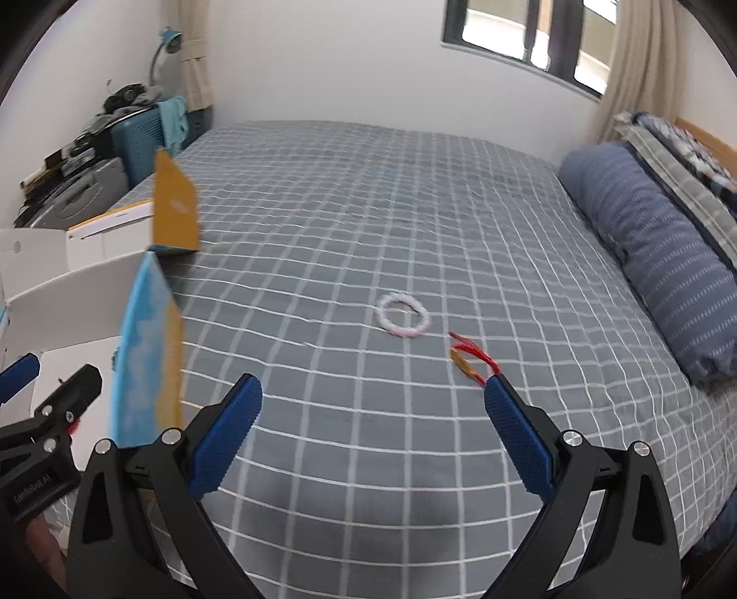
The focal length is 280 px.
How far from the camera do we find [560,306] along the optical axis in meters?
0.405

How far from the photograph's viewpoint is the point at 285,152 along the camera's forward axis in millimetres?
792

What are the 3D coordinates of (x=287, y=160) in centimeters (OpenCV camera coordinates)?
(-27.0, -42.9, 76.9)

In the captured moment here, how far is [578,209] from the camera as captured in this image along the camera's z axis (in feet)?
2.440

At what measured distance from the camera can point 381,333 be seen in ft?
1.093

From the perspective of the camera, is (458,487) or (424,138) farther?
(424,138)

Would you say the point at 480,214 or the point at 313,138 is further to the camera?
the point at 313,138

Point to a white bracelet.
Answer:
(405, 316)

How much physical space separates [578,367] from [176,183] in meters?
0.611

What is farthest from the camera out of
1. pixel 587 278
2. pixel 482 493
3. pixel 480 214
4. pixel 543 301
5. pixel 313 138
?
pixel 313 138

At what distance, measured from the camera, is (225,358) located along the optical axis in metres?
0.283

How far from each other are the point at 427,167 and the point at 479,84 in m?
0.471

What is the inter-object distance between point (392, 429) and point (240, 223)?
0.467 meters

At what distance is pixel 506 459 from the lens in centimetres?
22.9

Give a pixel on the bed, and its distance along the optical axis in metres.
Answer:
[369,184], 0.665 metres

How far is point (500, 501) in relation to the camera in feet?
0.647

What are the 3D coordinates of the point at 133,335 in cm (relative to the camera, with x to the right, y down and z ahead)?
(-20.0, 3.0, 17.0)

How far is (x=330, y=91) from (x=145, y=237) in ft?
2.903

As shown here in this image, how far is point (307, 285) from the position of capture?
38.6 cm
